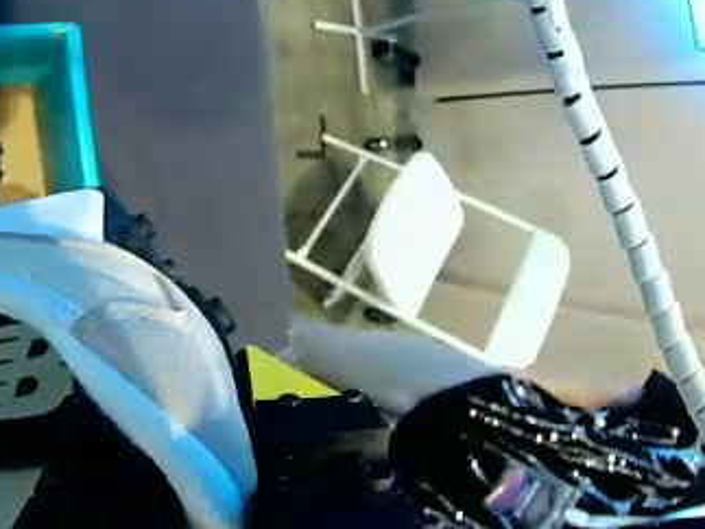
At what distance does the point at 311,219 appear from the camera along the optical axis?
5.098 feet

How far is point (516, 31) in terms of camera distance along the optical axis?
51.95 inches

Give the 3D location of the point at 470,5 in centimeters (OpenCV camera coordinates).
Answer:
(48.4, -88.5, 145.6)

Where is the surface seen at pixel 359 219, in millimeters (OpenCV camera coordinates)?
(25, -162, 1704)

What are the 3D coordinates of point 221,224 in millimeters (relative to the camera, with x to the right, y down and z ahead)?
(-130, -39, 446)

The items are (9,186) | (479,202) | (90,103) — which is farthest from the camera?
(479,202)

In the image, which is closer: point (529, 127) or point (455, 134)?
point (529, 127)

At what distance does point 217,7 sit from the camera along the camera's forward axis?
0.393 meters

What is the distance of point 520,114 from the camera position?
1379 mm

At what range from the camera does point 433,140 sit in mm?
1696

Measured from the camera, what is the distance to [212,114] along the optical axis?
0.414 metres

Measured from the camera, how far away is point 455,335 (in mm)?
1688

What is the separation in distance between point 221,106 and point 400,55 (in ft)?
4.682

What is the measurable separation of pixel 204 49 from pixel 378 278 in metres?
0.867

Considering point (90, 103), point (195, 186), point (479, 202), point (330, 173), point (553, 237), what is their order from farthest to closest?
point (330, 173), point (479, 202), point (553, 237), point (195, 186), point (90, 103)

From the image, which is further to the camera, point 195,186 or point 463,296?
point 463,296

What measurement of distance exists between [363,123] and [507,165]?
56.4 centimetres

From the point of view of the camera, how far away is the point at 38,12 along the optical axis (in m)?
0.271

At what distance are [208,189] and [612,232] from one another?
1.204 meters

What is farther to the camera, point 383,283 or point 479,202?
point 479,202

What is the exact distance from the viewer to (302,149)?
1.476m

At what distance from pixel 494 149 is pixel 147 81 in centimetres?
132.8

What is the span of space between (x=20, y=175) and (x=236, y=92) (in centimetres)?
22.9
